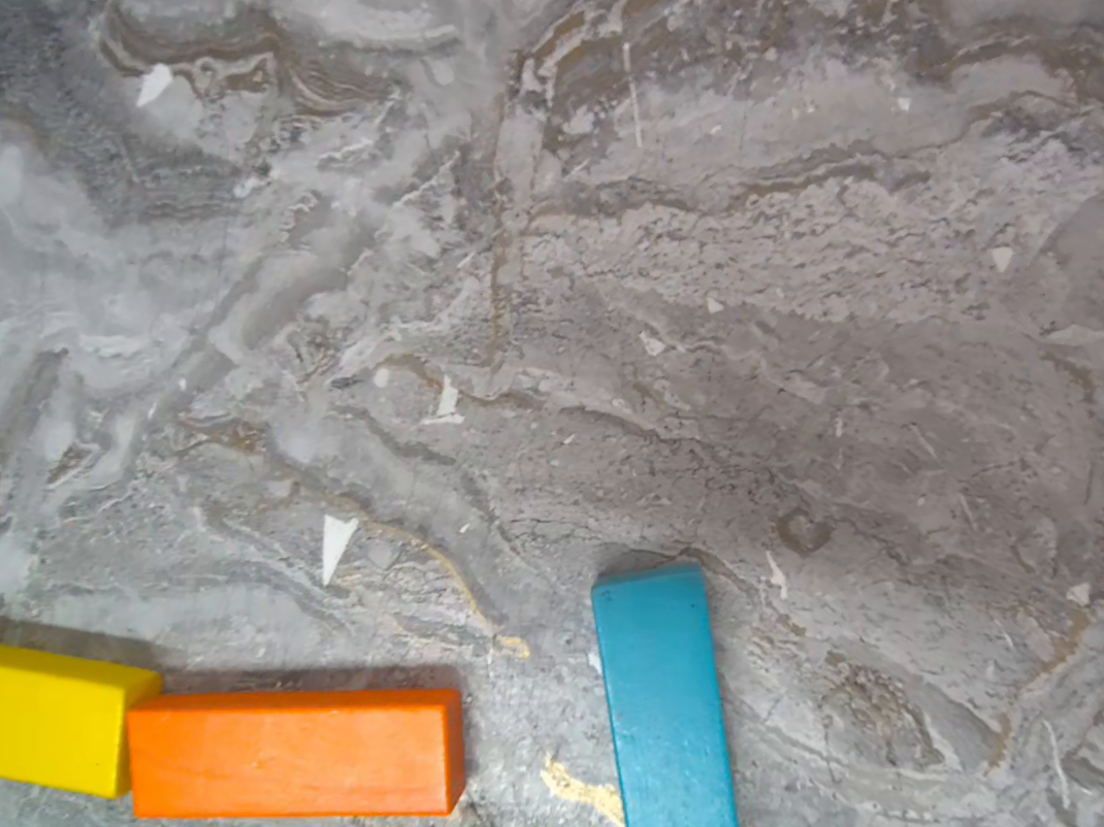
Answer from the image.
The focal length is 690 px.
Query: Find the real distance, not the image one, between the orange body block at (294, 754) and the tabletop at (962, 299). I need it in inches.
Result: Approx. 8.4 inches.
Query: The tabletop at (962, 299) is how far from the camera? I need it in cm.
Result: Approx. 18.7 centimetres.
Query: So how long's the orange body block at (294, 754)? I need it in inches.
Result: Approx. 3.6 inches.
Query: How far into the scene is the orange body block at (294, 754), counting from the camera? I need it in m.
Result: Approx. 0.187 metres.
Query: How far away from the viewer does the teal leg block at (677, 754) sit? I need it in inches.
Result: Approx. 7.1 inches.
